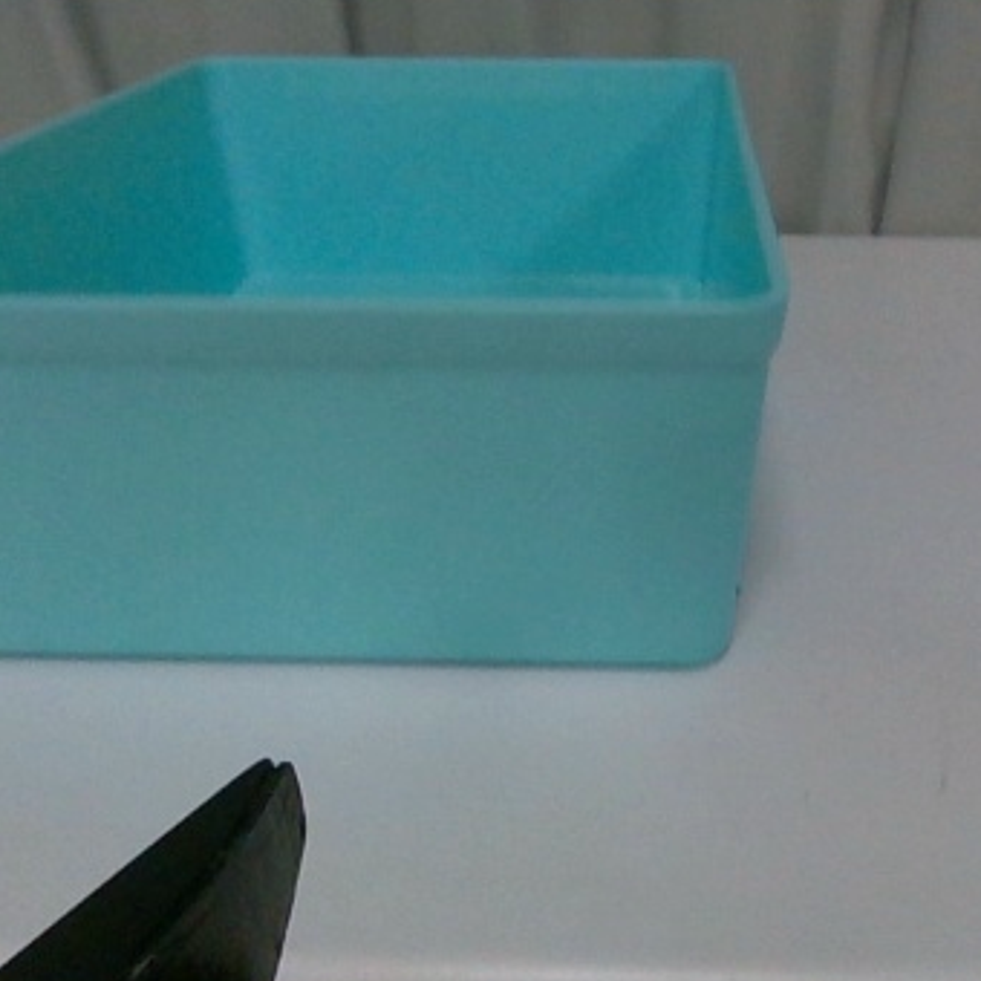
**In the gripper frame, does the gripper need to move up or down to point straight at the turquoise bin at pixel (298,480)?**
down

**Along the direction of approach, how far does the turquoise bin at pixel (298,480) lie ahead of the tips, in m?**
around 0.175 m

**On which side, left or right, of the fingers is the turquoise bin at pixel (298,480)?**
left

